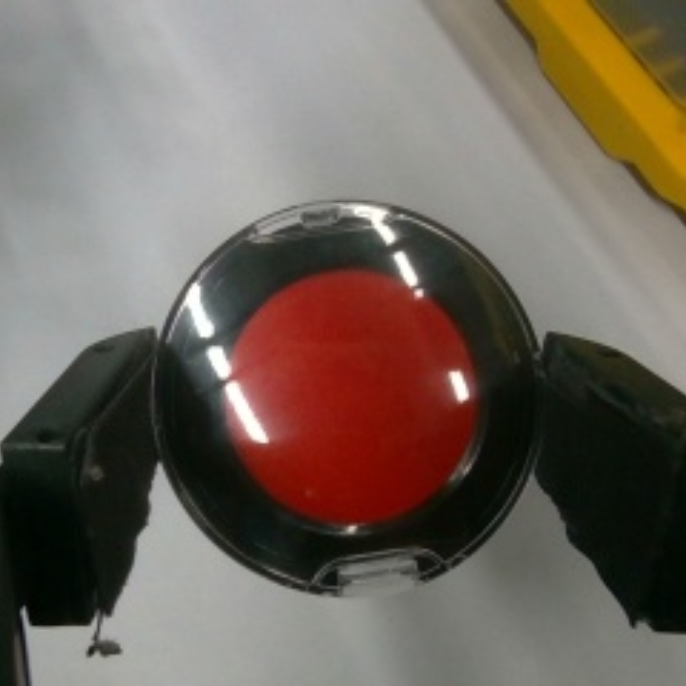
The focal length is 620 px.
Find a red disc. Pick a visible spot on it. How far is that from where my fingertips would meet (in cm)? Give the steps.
Where the fingertips would meet: pixel (334, 378), depth ~ 11.2 cm
Red disc: pixel (350, 398), depth ~ 8.4 cm
Forward = object depth - fingertip depth = 8.4 - 11.2 = -2.8 cm
Right of the fingertips ~ 0.0 cm
Down from the fingertips ~ 0.1 cm
Total distance = sqrt(forward**2 + right**2 + down**2) = sqrt((-2.8)**2 + 0.0**2 + 0.1**2) = 2.8 cm
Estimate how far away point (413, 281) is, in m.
0.085
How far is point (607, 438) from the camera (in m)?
0.075
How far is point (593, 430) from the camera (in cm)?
7.7
